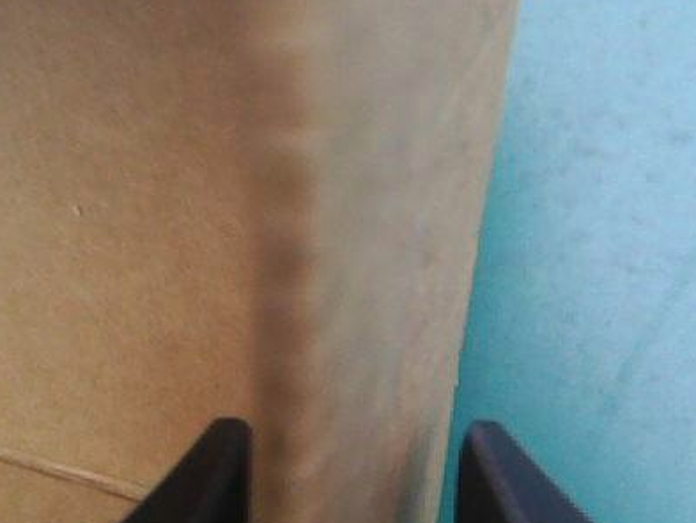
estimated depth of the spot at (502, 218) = 212mm.
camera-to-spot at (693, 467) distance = 197mm.
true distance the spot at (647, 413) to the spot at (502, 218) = 56mm.
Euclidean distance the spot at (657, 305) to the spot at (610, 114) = 47mm.
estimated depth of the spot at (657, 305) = 203mm.
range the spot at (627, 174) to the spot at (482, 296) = 45mm.
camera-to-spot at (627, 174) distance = 208mm.
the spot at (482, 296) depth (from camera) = 210mm.
